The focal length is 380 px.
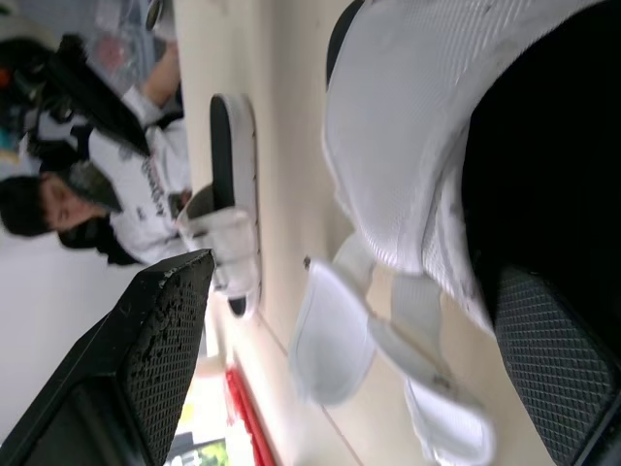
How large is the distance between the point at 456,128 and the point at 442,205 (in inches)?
0.63

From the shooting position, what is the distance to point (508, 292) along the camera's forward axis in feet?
0.261

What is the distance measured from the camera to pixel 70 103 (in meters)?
0.222

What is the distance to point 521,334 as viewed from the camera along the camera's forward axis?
0.249 feet

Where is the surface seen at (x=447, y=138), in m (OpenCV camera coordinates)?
(0.027, -0.019, 0.075)

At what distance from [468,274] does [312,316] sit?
9.7 centimetres

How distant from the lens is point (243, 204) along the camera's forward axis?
38.9 centimetres

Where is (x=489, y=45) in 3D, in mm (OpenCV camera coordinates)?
(33, -35, 70)

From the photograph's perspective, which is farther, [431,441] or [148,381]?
[431,441]

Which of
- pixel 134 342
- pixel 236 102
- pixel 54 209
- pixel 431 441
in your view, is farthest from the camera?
pixel 54 209

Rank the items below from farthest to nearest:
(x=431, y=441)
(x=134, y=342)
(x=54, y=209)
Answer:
(x=54, y=209)
(x=431, y=441)
(x=134, y=342)

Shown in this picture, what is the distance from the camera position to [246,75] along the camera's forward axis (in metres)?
0.352

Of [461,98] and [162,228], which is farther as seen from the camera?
[162,228]

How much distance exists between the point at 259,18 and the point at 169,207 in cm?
87.7

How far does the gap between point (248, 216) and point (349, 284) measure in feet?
0.866

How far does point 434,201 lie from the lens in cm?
8.1

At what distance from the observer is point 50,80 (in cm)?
21.7

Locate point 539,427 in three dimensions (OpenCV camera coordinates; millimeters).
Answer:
(43, 37, 72)

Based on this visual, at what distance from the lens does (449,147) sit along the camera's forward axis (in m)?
0.076

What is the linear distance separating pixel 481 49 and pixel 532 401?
69mm

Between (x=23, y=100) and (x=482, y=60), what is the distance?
0.253 m

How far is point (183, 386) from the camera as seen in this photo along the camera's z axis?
76 mm

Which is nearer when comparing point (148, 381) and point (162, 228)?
point (148, 381)
